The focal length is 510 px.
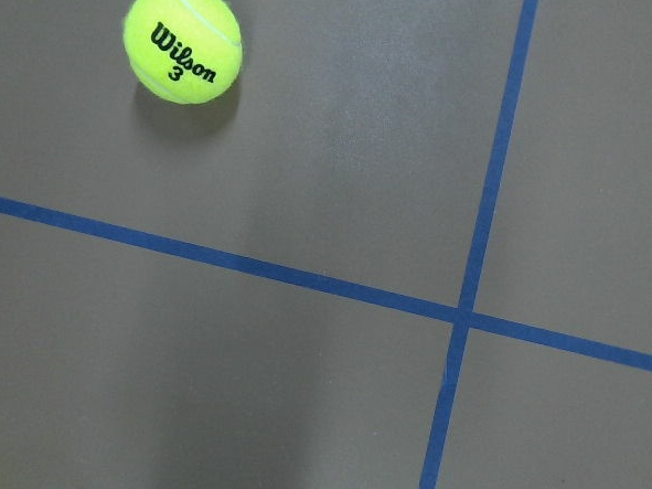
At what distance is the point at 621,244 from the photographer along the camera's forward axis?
33.1 cm

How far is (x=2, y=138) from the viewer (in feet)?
1.111

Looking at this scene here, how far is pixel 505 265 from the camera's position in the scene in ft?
1.081

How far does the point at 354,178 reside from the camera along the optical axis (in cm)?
33.6

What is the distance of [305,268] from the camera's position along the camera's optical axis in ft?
1.080

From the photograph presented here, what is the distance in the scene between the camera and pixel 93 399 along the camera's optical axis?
1.047 feet

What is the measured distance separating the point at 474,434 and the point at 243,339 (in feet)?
0.516

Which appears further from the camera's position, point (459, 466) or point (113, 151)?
point (113, 151)

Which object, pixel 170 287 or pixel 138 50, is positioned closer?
pixel 138 50

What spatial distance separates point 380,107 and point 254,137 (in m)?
0.086

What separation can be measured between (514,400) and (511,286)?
7.2cm

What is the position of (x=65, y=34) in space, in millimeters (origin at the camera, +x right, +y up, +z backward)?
(-177, 143, -347)

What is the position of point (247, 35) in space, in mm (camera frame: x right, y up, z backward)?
(-53, 141, -347)

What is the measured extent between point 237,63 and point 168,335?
6.84 inches

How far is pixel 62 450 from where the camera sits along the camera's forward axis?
12.41 inches

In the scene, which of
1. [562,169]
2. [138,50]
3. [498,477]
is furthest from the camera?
[562,169]

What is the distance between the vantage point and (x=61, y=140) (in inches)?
13.33

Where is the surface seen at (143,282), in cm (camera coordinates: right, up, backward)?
(-11.7, -2.4, -32.8)

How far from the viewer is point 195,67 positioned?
0.290 meters

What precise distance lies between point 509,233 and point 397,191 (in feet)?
0.255

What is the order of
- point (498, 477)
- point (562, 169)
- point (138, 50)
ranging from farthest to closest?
point (562, 169) > point (498, 477) > point (138, 50)

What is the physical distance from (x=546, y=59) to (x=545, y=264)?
0.461 feet

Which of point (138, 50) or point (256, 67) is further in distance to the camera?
point (256, 67)
